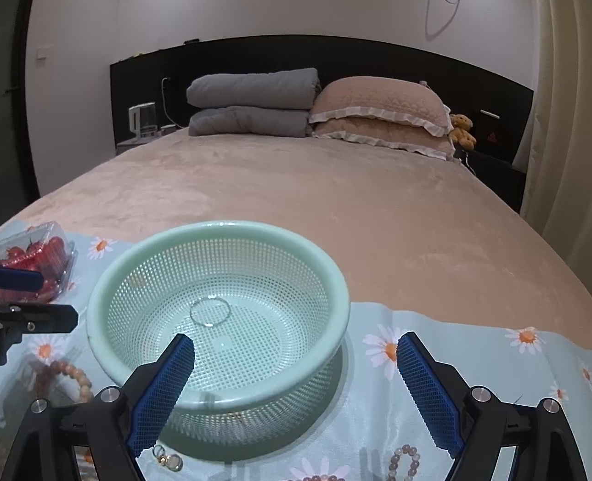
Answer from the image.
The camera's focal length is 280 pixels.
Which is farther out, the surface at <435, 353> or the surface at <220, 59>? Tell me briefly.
The surface at <220, 59> sits farther back.

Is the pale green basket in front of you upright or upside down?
The pale green basket is upright, with its open side facing up.

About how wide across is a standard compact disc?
A standard compact disc is about 12 centimetres across.

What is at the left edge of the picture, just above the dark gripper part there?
It is a clear plastic container holding red items that look like fruit.

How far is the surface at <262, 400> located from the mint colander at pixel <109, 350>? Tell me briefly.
Estimated: 4.1 inches.

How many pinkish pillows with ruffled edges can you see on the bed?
Two pillows.

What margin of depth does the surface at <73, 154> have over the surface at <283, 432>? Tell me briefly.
Approximately 52.9 inches.

